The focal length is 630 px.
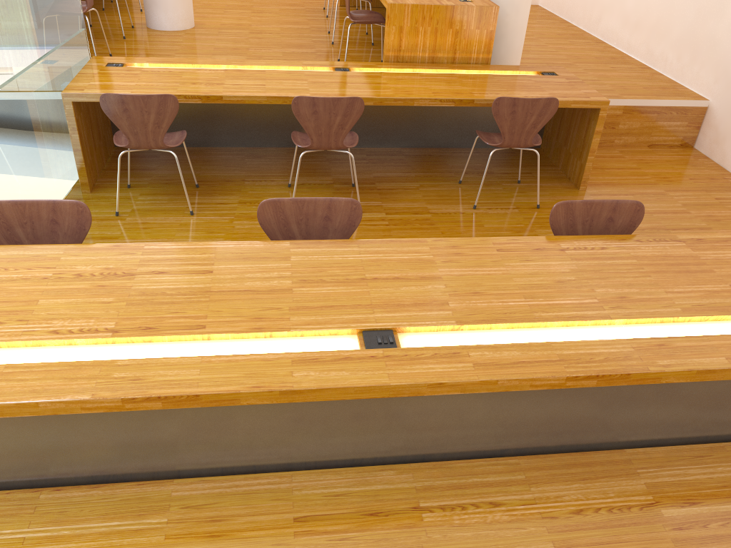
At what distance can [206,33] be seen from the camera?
5.69 meters

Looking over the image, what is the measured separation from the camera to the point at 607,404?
1.83m

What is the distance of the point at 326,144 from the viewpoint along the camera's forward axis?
353 cm

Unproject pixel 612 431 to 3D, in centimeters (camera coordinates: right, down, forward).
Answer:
(74, 47, 190)

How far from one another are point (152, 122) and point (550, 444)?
8.35 ft

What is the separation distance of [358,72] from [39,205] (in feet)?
7.90

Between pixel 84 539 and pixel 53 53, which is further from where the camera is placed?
pixel 53 53

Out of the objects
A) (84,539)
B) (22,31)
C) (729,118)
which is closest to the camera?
(84,539)

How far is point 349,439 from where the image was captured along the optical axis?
1.77m

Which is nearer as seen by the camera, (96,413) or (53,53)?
(96,413)

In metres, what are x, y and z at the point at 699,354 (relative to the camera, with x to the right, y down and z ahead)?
(0.97, 0.23, 1.84)

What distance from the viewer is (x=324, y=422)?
1.72 m

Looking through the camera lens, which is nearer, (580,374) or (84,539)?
(84,539)

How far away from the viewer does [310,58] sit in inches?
203

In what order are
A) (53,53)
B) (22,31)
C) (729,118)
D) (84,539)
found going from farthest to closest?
(729,118), (22,31), (53,53), (84,539)

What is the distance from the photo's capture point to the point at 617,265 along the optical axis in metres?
2.23

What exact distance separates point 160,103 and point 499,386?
2.40 m

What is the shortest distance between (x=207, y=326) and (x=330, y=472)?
545 mm

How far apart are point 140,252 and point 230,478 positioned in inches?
32.8

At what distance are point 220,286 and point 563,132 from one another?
3.20 m

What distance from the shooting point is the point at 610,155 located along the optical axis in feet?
15.6

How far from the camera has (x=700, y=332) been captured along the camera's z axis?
1.96 meters

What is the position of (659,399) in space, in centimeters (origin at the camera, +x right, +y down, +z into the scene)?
(86, 37, 185)
